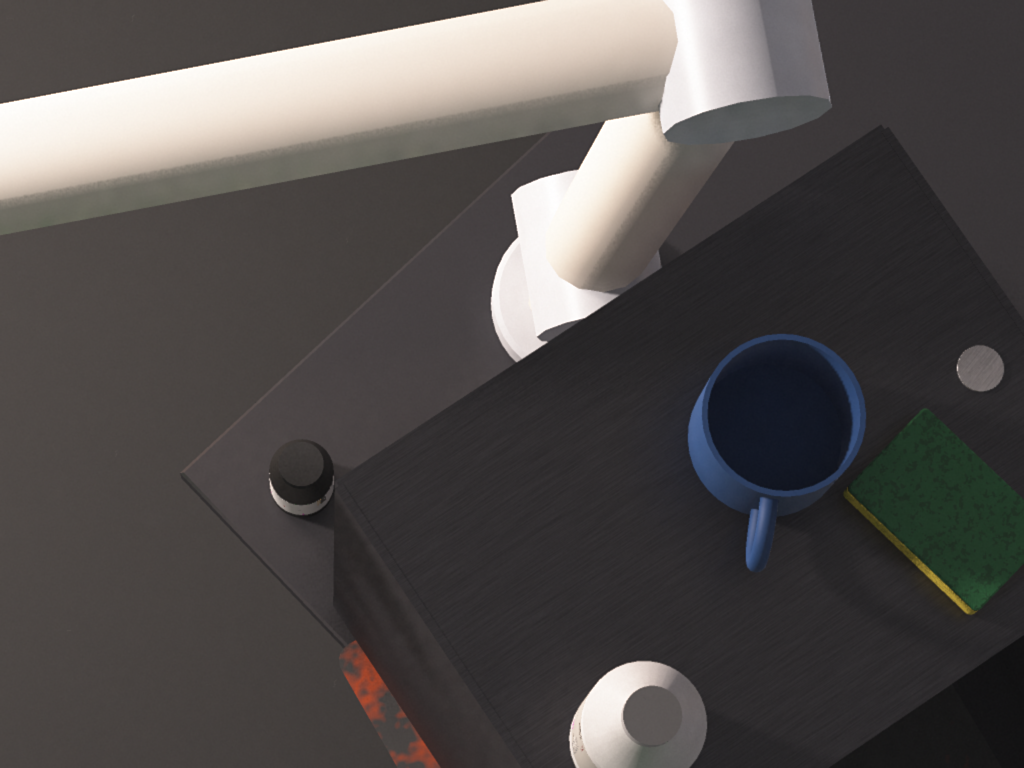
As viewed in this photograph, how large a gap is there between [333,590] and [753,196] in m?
0.42

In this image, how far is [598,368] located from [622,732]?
0.25 metres

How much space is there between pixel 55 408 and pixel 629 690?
4.629 ft

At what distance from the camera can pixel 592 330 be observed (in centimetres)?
208.1

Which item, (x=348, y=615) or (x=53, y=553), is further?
(x=53, y=553)

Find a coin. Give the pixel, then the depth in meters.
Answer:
[980, 368], 2.086 meters

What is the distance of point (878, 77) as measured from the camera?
2685mm

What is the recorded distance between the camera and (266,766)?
3.20m

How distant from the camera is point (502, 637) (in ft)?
6.72

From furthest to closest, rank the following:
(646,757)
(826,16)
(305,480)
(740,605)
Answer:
(826,16) > (305,480) > (740,605) > (646,757)

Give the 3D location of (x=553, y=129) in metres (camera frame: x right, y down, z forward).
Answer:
(0.022, -0.132, 1.958)

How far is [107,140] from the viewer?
76.46 inches

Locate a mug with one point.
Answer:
[775, 431]

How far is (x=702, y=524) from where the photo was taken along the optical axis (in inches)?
81.32

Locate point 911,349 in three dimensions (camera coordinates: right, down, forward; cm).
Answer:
(22.1, -1.9, 208.8)

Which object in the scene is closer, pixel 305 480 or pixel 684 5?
pixel 684 5

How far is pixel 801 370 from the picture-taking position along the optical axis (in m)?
2.07

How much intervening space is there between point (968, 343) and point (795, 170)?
0.60 metres

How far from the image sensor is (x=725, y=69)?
75.30 inches
